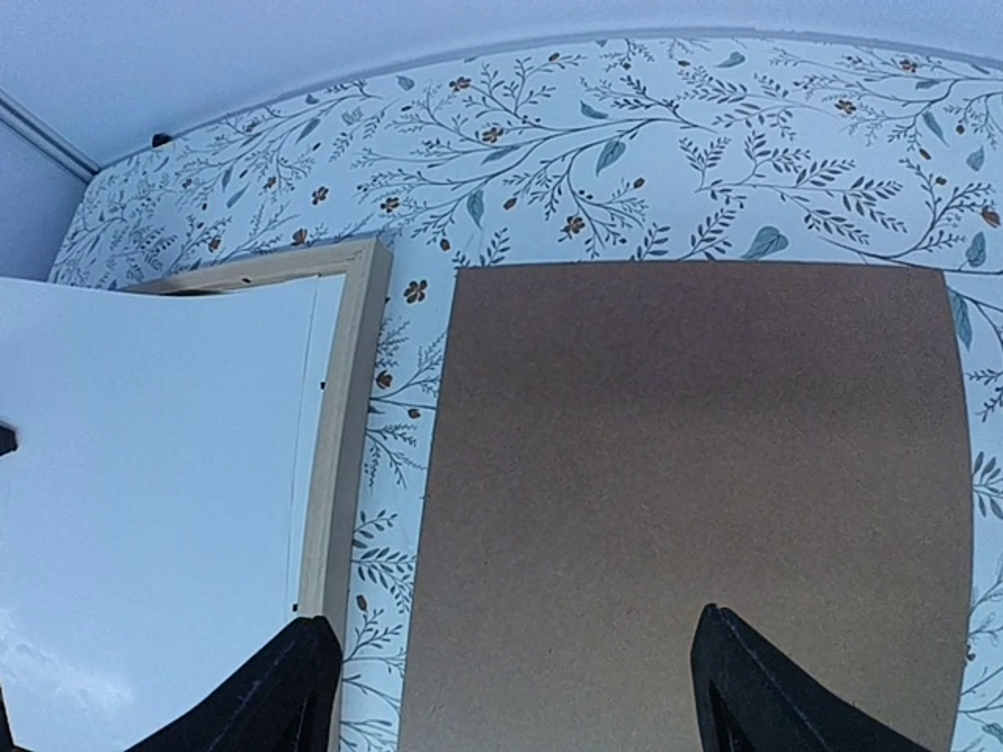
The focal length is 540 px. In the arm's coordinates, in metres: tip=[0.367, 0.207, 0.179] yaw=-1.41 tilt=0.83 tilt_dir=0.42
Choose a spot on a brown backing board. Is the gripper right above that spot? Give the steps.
Brown backing board: pixel (669, 439)
Where the gripper would land: (606, 592)
Offset right in the image ≈ 0.036 m
Offset up in the image ≈ 0.075 m
Image right, in the arm's axes = (cos(yaw), sin(yaw)) = (cos(-1.41), sin(-1.41)) = (0.160, -0.987)
Image up, in the arm's axes = (-sin(yaw), cos(yaw)) = (0.987, 0.160)
Move = offset right * image right + offset up * image up = 0.036 * (0.160, -0.987) + 0.075 * (0.987, 0.160) = (0.080, -0.024) m
Target = tip + move = (0.367, 0.207) + (0.080, -0.024) = (0.447, 0.183) m
Distance to move = sqrt(0.080^2 + (-0.024)^2) = 0.084 m
Lined up (within 0.02 m)? 0.084 >= 0.02, so no
